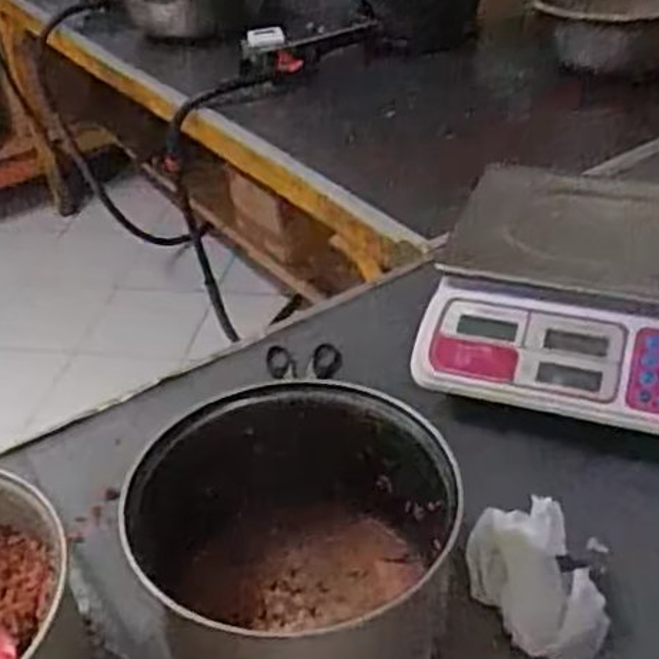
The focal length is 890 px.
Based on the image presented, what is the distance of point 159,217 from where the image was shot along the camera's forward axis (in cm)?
257.5

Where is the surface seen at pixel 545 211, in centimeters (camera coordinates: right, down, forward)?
(23.0, -12.6, 95.8)

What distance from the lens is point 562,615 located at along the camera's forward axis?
64.7 centimetres

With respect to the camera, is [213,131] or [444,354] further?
[213,131]

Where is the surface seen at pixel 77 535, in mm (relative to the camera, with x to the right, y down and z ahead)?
(-214, 175, 756)

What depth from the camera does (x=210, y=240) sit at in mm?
2366

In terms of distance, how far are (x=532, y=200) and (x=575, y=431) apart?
0.286m

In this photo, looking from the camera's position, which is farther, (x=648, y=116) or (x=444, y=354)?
(x=648, y=116)

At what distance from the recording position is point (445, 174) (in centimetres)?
148.9

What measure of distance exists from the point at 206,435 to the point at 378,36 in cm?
115.3

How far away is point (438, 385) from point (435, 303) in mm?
79

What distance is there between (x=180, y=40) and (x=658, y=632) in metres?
1.399

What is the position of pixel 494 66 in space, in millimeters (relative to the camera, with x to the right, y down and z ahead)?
(254, -407, 1375)

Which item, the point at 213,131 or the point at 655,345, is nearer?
the point at 655,345

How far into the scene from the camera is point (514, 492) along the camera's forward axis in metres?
0.818

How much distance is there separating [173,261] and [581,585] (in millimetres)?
1948

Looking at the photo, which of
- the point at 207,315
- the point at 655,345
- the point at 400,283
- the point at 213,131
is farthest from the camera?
the point at 207,315

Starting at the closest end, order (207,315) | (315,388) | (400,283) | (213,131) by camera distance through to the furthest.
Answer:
(315,388)
(400,283)
(213,131)
(207,315)

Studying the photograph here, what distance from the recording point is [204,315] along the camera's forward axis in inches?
91.44

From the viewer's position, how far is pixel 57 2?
187.8 centimetres

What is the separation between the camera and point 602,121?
1.446m

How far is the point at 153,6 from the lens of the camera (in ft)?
5.543

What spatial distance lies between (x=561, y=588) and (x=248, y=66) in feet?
3.509
